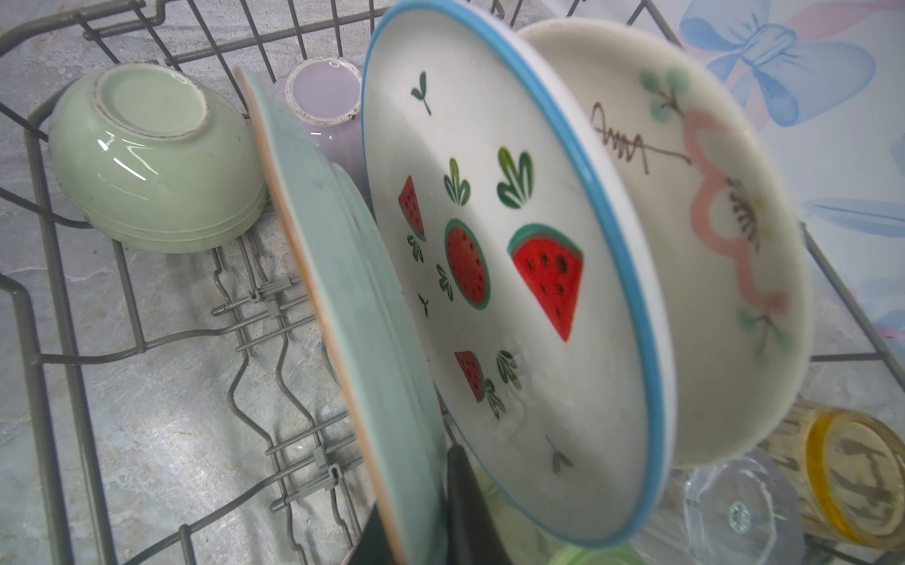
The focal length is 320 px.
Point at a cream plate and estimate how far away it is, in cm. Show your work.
Pixel: (699, 173)
Endpoints: (621, 26), (768, 432)
Size in pixels = √((768 − 621)² + (432 − 26)²) = 432 px
Actual size ≈ 11.5 cm
Depth = focal length × actual size ÷ size in pixels = 320 × 11.5 ÷ 432 = 8.5 cm
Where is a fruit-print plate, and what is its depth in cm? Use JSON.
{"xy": [510, 226], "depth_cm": 9.6}
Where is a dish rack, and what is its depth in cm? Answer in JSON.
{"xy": [265, 299], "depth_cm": 24.4}
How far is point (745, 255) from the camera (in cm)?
8.3
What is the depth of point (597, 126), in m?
0.115
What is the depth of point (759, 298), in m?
0.083
